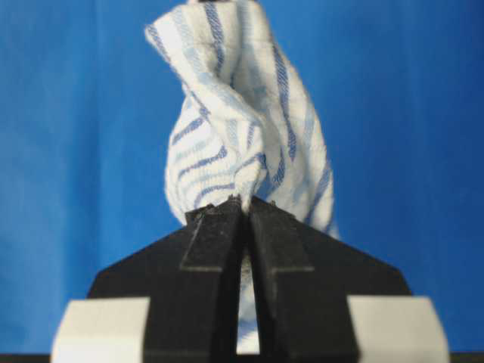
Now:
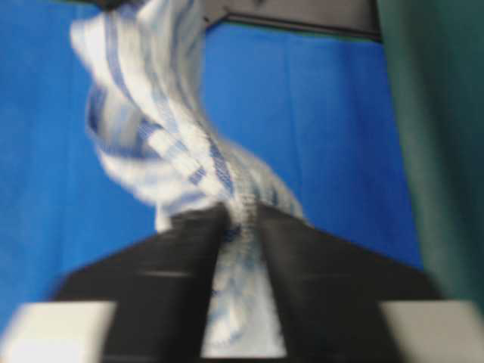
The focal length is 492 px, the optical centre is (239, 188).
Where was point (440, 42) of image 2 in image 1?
out of view
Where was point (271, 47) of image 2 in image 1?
out of view
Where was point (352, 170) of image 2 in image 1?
[468, 32]
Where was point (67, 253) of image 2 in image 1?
[102, 148]
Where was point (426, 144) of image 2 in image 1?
out of view
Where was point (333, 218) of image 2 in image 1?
[442, 97]
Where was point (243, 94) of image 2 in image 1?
out of view
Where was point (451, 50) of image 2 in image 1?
out of view
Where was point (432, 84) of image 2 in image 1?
out of view
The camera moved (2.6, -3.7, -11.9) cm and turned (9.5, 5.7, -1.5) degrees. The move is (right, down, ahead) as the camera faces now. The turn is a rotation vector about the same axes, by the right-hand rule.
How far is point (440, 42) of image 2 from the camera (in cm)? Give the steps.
Same point in image 1: out of view, so can't triangulate
Estimated depth ≈ 58.3 cm
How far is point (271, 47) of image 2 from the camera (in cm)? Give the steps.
Same point in image 1: out of view, so can't triangulate
Estimated depth ≈ 61.9 cm
